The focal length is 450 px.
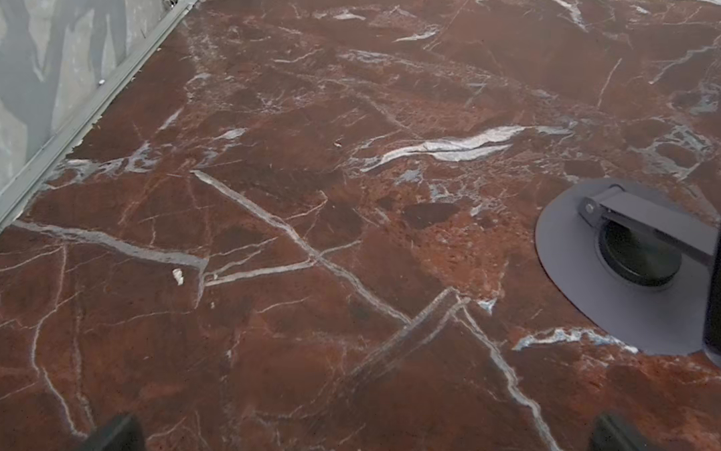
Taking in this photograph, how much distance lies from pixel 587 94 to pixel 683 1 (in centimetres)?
15.4

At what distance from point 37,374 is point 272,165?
132 mm

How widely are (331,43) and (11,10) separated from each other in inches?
8.49

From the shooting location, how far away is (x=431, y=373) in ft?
0.58

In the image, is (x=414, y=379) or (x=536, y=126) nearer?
(x=414, y=379)

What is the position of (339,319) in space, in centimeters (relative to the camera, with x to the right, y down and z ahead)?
(-0.9, 3.6, 19.2)

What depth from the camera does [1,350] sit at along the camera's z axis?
0.630 ft

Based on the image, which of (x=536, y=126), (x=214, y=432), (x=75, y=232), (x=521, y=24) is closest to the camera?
(x=214, y=432)

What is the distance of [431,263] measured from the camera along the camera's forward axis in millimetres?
207

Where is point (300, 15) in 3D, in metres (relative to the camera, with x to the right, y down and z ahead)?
(-0.047, -0.154, 0.341)

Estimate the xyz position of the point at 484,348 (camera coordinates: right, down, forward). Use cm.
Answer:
(5.0, 4.5, 18.4)

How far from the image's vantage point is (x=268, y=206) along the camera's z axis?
230mm

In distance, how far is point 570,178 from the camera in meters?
0.23

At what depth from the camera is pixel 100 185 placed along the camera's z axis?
0.24 metres

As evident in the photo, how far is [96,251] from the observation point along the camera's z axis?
0.22m

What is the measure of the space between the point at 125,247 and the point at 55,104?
19.6 centimetres

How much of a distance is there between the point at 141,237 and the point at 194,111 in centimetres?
9.0

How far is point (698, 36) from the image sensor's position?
30.8cm

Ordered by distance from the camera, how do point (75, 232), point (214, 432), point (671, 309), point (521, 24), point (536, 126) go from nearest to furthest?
point (214, 432) → point (671, 309) → point (75, 232) → point (536, 126) → point (521, 24)

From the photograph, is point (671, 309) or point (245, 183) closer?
point (671, 309)

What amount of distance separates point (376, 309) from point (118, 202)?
145mm

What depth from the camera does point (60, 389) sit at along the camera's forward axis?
0.18 metres

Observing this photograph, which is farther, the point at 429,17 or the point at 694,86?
the point at 429,17
